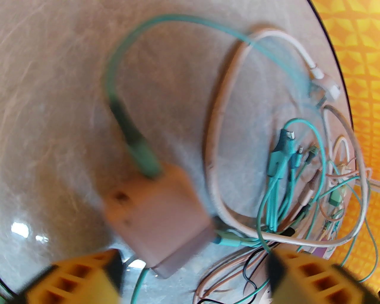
**Question:** lateral/vertical alignment correction for the blurred pale pink plug block at pixel 160,214
A. left 7 mm, up 26 mm
B. left 7 mm, down 26 mm
**Answer:** A.

